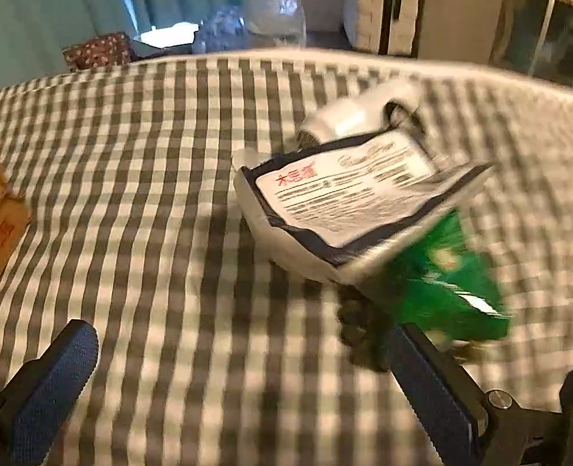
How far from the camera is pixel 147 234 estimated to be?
0.213 m

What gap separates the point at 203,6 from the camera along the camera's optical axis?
1601mm

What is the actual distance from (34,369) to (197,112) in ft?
0.743

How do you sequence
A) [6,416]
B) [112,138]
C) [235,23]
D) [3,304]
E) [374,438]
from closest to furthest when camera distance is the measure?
[6,416], [374,438], [3,304], [112,138], [235,23]

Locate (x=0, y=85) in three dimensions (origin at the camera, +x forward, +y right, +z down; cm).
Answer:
(72.4, -82.9, -43.8)

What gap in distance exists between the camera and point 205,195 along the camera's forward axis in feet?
0.732

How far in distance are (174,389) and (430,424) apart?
0.132m

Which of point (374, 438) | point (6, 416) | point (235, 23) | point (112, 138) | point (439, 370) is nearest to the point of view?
point (6, 416)

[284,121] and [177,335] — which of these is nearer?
[177,335]

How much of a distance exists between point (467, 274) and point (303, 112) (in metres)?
0.169

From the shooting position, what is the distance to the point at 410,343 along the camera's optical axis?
9.7 cm

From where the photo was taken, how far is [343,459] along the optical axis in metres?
0.145

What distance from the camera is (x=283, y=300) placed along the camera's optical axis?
19.2 centimetres

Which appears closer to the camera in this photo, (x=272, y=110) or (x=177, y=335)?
(x=177, y=335)

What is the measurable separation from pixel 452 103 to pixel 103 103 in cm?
29.9

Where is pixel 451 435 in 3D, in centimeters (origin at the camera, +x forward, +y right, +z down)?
(6.9, 4.1, 4.8)

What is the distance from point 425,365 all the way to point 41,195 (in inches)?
11.02

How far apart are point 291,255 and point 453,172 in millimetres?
100

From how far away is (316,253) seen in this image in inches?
5.25

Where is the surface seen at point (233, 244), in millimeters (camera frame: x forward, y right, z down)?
(208, -31, 7)

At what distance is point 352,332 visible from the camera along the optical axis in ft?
0.596

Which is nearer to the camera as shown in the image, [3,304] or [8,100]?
[3,304]

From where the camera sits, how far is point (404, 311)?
15.6 centimetres
